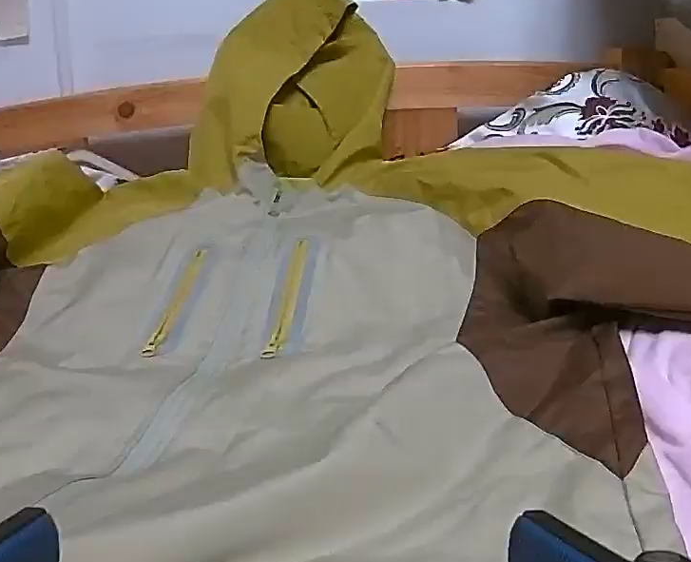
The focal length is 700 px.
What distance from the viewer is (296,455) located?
35.3 cm

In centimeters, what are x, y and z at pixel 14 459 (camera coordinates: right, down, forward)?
(-19.1, 10.1, 36.6)

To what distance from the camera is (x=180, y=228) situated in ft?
2.251

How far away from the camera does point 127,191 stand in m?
0.765

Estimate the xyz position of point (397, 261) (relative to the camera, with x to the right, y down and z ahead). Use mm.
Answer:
(44, -17, 596)

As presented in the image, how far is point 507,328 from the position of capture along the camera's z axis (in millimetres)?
488

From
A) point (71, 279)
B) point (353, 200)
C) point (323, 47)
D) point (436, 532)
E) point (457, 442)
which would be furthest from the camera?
point (323, 47)

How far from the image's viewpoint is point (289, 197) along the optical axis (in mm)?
719

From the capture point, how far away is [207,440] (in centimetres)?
39.3

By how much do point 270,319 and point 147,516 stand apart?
0.875 ft

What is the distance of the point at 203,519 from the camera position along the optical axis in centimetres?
29.3

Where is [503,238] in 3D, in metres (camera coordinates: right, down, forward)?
(0.124, -0.035, 0.547)

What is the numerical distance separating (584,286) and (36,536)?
39.4 centimetres

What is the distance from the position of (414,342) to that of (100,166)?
0.499 metres

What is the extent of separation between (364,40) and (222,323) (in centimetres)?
43.0

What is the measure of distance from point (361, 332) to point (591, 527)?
0.279 m

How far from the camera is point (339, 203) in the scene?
2.267ft

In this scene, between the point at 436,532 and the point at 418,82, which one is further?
the point at 418,82

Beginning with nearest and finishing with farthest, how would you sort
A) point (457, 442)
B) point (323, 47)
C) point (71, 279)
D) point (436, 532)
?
1. point (436, 532)
2. point (457, 442)
3. point (71, 279)
4. point (323, 47)

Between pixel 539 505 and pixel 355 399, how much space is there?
158 millimetres

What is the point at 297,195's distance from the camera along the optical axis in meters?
0.722

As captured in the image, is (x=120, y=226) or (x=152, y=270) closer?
(x=152, y=270)

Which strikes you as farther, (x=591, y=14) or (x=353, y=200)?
(x=591, y=14)
